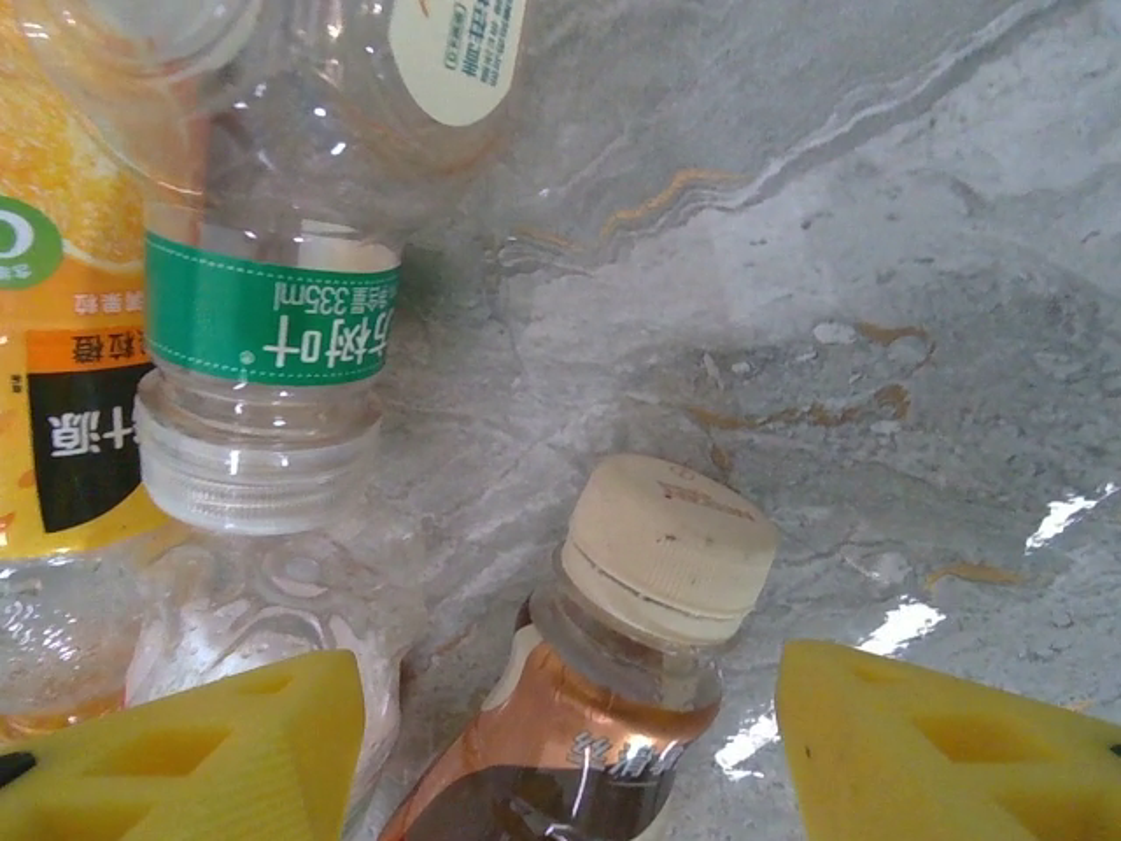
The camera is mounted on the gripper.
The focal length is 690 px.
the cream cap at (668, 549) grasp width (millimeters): 31
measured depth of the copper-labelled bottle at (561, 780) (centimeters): 10
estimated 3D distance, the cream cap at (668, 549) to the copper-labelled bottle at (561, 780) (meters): 0.04
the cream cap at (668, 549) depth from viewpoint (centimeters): 10
